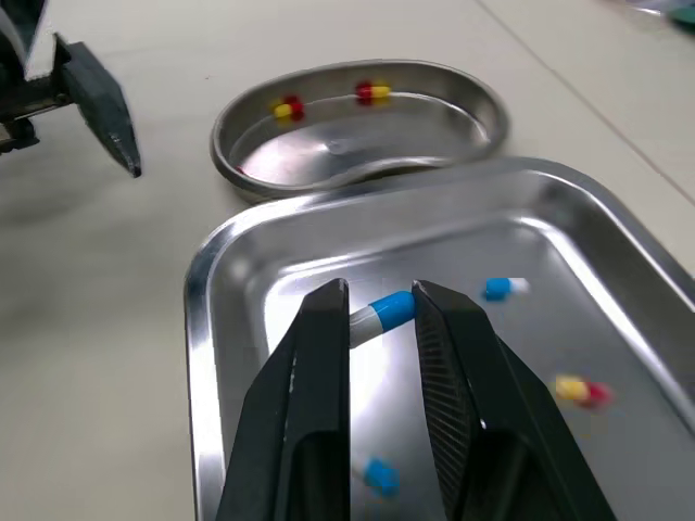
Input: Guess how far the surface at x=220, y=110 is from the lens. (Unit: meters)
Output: 0.29 meters
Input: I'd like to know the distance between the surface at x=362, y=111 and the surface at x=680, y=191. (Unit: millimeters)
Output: 200 millimeters
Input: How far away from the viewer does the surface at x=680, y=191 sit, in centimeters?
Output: 25 centimeters
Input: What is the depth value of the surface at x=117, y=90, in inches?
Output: 7 inches
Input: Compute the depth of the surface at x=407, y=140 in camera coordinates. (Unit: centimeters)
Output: 27 centimeters
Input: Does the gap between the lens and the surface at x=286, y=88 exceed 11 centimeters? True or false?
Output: true
